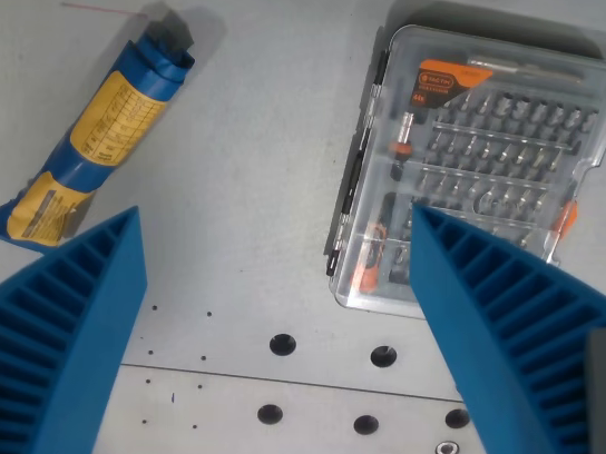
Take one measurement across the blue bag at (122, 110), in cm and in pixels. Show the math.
Real span ≈ 16.1 cm
Opposite edges: (17, 245), (188, 28)
Span in pixels = √((188 − 17)² + (245 − 28)²) = 276 px
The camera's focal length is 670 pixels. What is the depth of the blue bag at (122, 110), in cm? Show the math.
Depth = focal length × real span / span in pixels = 670 × 16.1 / 276 = 39.1 cm
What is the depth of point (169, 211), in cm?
42.1
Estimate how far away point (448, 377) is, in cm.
48.2
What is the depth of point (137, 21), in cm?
36.8
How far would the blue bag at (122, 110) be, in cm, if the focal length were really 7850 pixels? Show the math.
Depth = focal length × real span / span in pixels = 7850 × 16.1 / 276 = 457.9 cm
